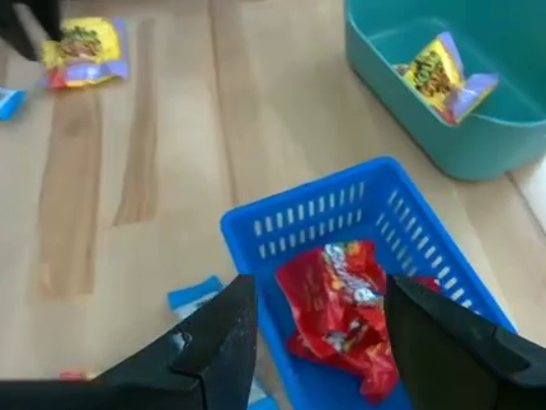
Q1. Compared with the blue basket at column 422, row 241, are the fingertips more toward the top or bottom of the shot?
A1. bottom

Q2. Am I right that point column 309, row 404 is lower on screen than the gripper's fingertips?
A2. yes

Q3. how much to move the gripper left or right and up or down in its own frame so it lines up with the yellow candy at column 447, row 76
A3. 11.5 cm right / 5.1 cm up

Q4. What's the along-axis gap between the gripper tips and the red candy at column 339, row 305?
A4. 10.7 cm

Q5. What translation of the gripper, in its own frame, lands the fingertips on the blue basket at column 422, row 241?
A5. 6.5 cm right / 3.9 cm down / 12.8 cm forward

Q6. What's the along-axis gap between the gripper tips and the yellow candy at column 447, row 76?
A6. 25.9 cm

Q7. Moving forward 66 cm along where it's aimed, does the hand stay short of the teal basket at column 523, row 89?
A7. no

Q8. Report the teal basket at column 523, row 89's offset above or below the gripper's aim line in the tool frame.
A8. 4.1 cm up

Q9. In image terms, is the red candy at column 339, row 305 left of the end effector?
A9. no

